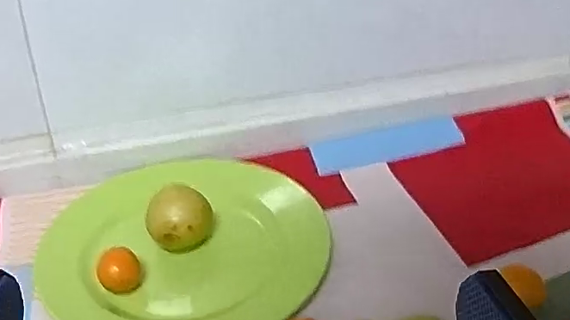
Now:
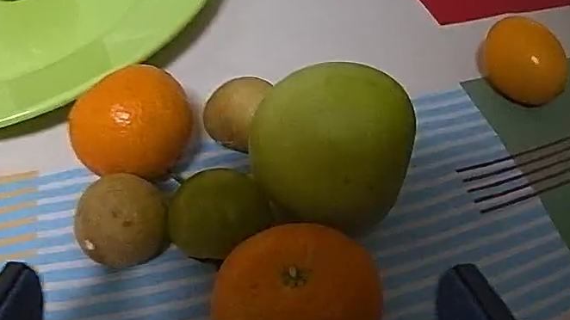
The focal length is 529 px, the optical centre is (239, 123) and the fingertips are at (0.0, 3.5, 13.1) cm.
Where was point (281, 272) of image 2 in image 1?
out of view
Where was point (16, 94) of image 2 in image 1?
out of view
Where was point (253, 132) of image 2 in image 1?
out of view
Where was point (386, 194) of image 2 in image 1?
out of view
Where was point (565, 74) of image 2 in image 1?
[545, 292]
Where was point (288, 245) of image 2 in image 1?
out of view
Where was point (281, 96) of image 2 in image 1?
out of view
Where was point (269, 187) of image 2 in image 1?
out of view
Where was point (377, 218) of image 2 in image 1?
out of view
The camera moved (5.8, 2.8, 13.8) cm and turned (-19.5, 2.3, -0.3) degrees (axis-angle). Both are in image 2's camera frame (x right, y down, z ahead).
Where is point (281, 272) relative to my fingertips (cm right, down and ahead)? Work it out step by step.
Match in image 1: out of view, so can't triangulate
Depth by eye ≈ 11.6 cm
Right of the camera ≈ 1.0 cm
Down from the camera ≈ 3.4 cm
From the fingertips = (right, down, depth) - fingertips = (1.0, 3.4, 11.6) - (0.0, 3.5, 13.1) = (1.0, -0.1, -1.5) cm
Would closing now pinch that exact spot? yes
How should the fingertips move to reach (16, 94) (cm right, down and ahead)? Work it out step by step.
Match in image 1: out of view, so can't triangulate
Depth by eye ≈ 19.3 cm
Right of the camera ≈ -8.7 cm
Down from the camera ≈ -1.1 cm
From the fingertips = (right, down, depth) - fingertips = (-8.7, -1.1, 19.3) - (0.0, 3.5, 13.1) = (-8.7, -4.6, 6.2) cm
Would closing now pinch that exact spot? no
